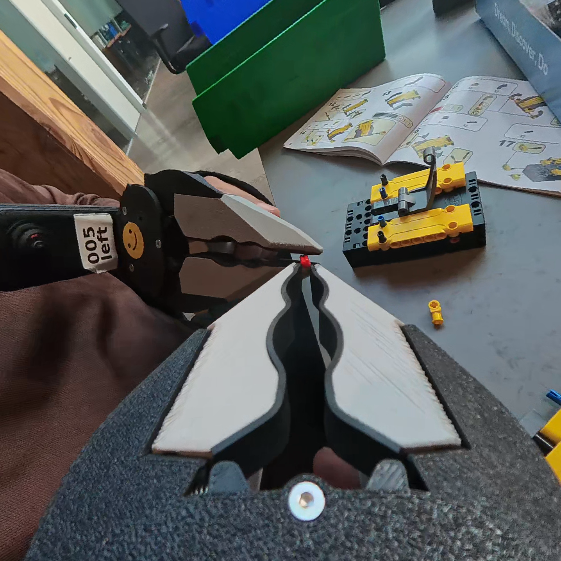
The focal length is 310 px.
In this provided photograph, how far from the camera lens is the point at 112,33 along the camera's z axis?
4.775 m

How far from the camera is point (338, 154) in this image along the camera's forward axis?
1.248 ft

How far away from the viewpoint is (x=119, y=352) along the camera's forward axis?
0.885 feet

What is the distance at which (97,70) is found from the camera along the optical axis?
13.441 ft

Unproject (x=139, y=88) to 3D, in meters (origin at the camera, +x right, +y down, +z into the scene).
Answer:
(-1.991, -2.747, 4.970)

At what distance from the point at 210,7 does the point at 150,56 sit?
18.378 ft

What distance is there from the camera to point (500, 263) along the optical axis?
0.685 ft

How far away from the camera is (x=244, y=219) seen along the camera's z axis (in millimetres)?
173

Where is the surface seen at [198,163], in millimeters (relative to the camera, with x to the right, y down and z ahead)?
(-616, -891, 2590)

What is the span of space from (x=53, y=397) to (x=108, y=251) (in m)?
0.104

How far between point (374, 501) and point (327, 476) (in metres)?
0.167

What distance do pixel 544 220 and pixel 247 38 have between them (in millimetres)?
577

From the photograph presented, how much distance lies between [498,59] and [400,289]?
0.301 m

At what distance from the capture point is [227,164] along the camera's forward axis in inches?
90.37

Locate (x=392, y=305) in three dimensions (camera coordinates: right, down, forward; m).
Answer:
(0.087, 0.020, 0.234)

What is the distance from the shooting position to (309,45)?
0.433m

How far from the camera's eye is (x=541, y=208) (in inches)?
8.49

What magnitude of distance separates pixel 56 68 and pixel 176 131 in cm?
154.1
